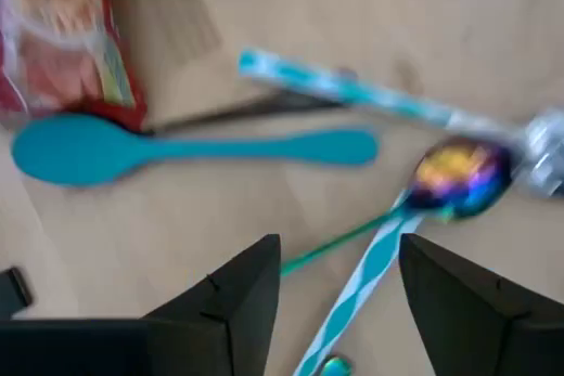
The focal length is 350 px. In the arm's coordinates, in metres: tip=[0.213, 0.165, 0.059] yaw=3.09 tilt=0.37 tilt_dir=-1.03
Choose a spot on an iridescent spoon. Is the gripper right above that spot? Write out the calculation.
Iridescent spoon: pixel (461, 174)
Where the gripper would land: (354, 220)
Offset right in the image: about 0.046 m
Offset up in the image: about 0.022 m
Image right, in the arm's axes = (cos(yaw), sin(yaw)) = (cos(3.09), sin(3.09)) = (-0.999, 0.052)
Image up, in the arm's axes = (-sin(yaw), cos(yaw)) = (-0.052, -0.999)
Move = offset right * image right + offset up * image up = 0.046 * (-0.999, 0.052) + 0.022 * (-0.052, -0.999) = (-0.047, -0.020) m
Target = tip + move = (0.213, 0.165) + (-0.047, -0.020) = (0.166, 0.145) m
Length of the move = sqrt((-0.047)^2 + (-0.020)^2) = 0.051 m
Lined up (within 0.02 m)? 0.051 >= 0.02, so no
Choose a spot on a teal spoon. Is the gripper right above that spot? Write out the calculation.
Teal spoon: pixel (175, 153)
Where the gripper would land: (354, 220)
Offset right in the image: about -0.090 m
Offset up in the image: about 0.032 m
Image right, in the arm's axes = (cos(yaw), sin(yaw)) = (cos(3.09), sin(3.09)) = (-0.999, 0.052)
Image up, in the arm's axes = (-sin(yaw), cos(yaw)) = (-0.052, -0.999)
Move = offset right * image right + offset up * image up = -0.090 * (-0.999, 0.052) + 0.032 * (-0.052, -0.999) = (0.088, -0.037) m
Target = tip + move = (0.213, 0.165) + (0.088, -0.037) = (0.301, 0.128) m
Length of the move = sqrt(0.088^2 + (-0.037)^2) = 0.095 m
Lined up (within 0.02 m)? 0.095 >= 0.02, so no
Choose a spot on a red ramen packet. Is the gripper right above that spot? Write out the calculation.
Red ramen packet: pixel (55, 49)
Where the gripper would land: (354, 220)
Offset right in the image: about -0.132 m
Offset up in the image: about 0.078 m
Image right, in the arm's axes = (cos(yaw), sin(yaw)) = (cos(3.09), sin(3.09)) = (-0.999, 0.052)
Image up, in the arm's axes = (-sin(yaw), cos(yaw)) = (-0.052, -0.999)
Move = offset right * image right + offset up * image up = -0.132 * (-0.999, 0.052) + 0.078 * (-0.052, -0.999) = (0.128, -0.085) m
Target = tip + move = (0.213, 0.165) + (0.128, -0.085) = (0.341, 0.080) m
Length of the move = sqrt(0.128^2 + (-0.085)^2) = 0.154 m
Lined up (within 0.02 m)? 0.154 >= 0.02, so no
